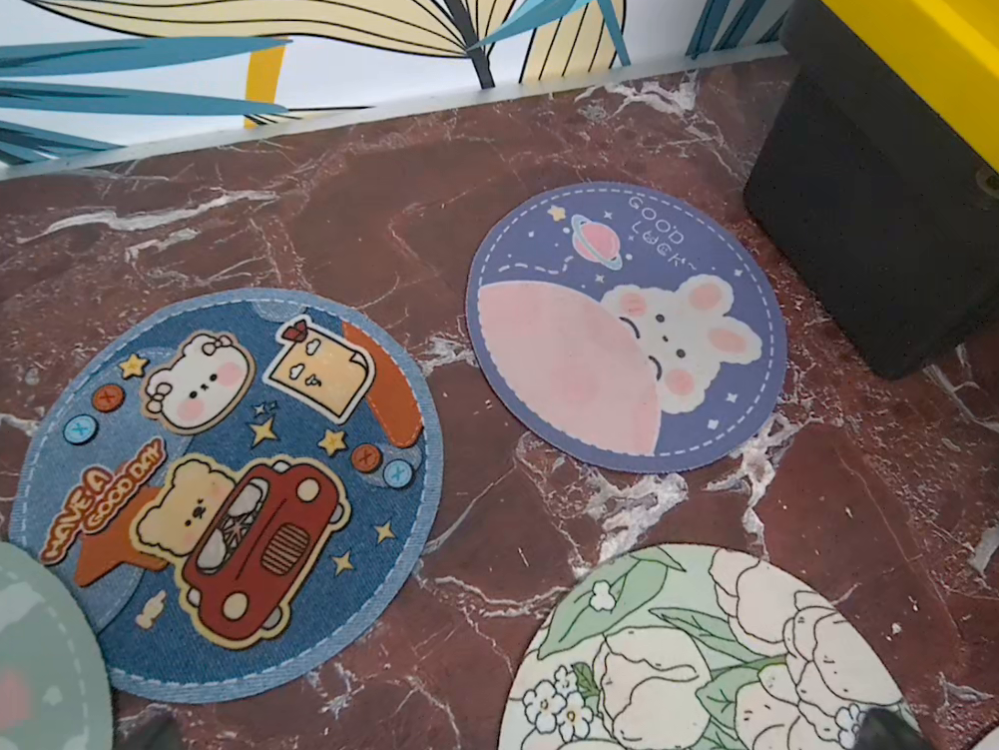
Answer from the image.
Placing a thin print of this photo face up on a lightbox and looking down, which side would the tulip coaster at (696, 687) appear on: left or right?
Right
If you cut the photo in half but wanted to keep the part of the tulip coaster at (696, 687), which half would you keep, right or left?
Right
